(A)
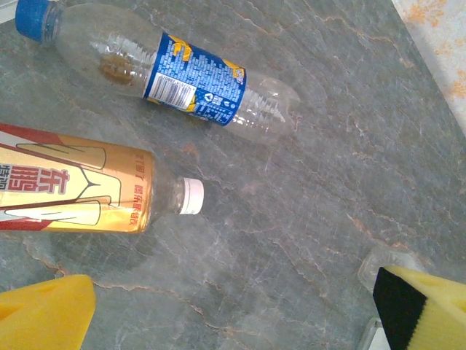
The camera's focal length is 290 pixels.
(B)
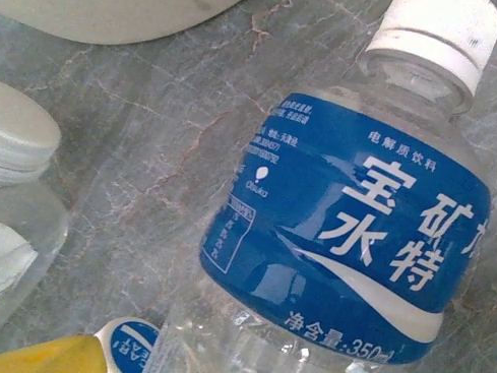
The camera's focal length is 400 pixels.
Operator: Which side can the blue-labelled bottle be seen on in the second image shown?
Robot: right
